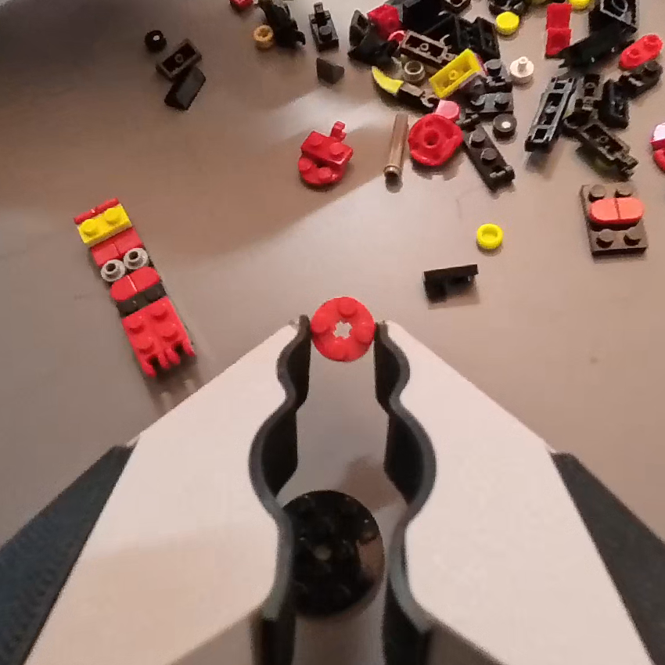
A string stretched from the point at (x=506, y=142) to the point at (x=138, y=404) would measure 14.8 cm.
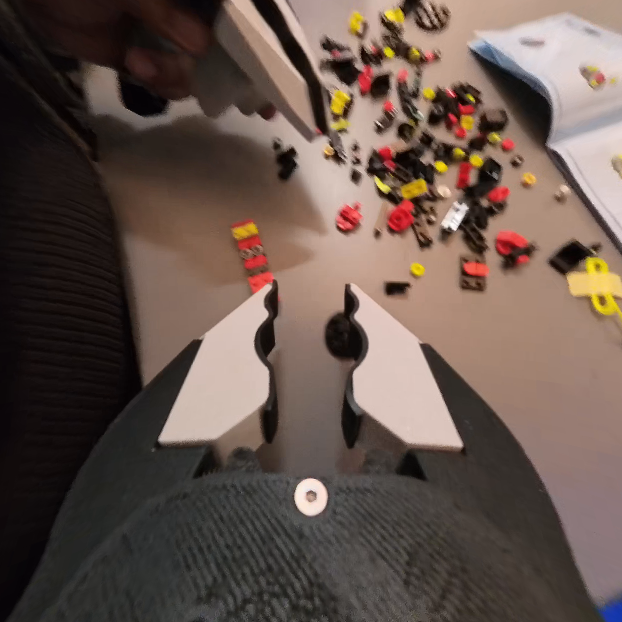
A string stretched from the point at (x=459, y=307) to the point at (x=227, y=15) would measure 20.2 cm.
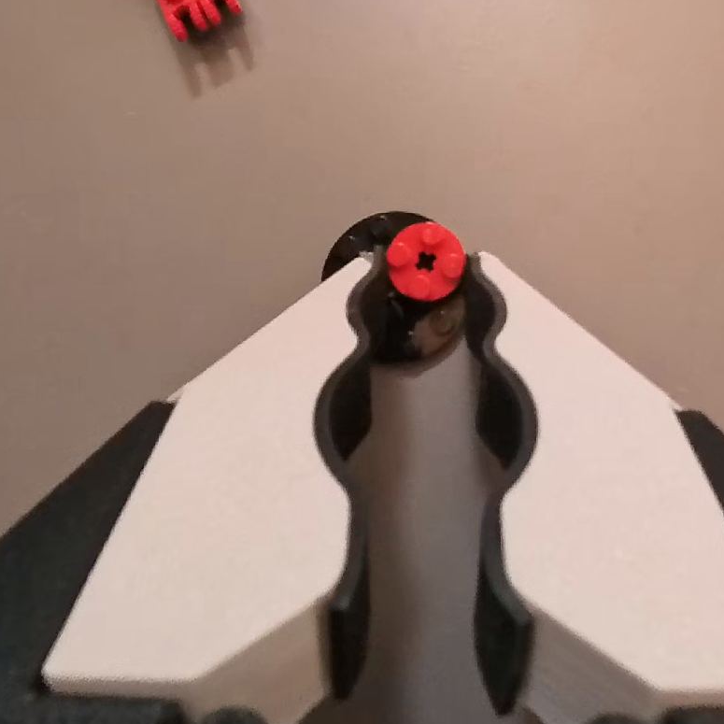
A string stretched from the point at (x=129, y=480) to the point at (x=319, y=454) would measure 2.1 cm.
